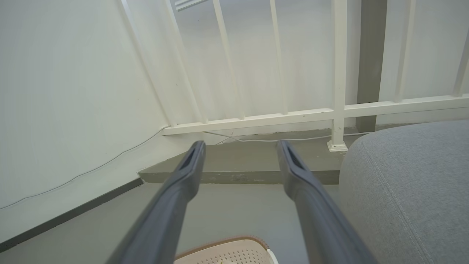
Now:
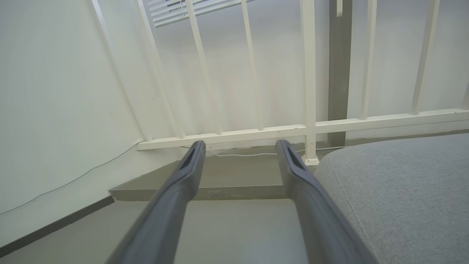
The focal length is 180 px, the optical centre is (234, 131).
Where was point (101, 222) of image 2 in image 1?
[132, 201]
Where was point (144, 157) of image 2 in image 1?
[169, 142]
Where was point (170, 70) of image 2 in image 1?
[192, 55]
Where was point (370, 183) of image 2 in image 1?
[412, 166]
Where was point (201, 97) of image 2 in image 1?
[223, 82]
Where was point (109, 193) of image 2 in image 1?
[138, 175]
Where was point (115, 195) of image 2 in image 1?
[144, 177]
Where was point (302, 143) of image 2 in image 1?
[328, 129]
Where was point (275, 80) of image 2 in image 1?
[300, 62]
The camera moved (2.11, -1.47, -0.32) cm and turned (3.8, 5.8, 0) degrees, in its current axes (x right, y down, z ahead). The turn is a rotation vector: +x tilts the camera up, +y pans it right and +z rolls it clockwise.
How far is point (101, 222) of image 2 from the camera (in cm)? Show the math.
Same point in image 1: (132, 201)
Lens distortion: small
Without the rotation = (132, 201) rotated by (-3.8, -5.8, 0) degrees = (103, 220)
Shift in x = 103 - 101 = 2 px, too small to triangulate
Depth ≈ 81.5 cm
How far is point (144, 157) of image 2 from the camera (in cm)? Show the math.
Same point in image 1: (169, 142)
Lens distortion: small
Without the rotation = (169, 142) rotated by (-3.8, -5.8, 0) degrees = (147, 155)
Shift in x = 147 - 144 = 3 px, too small to triangulate
Depth ≈ 97.3 cm
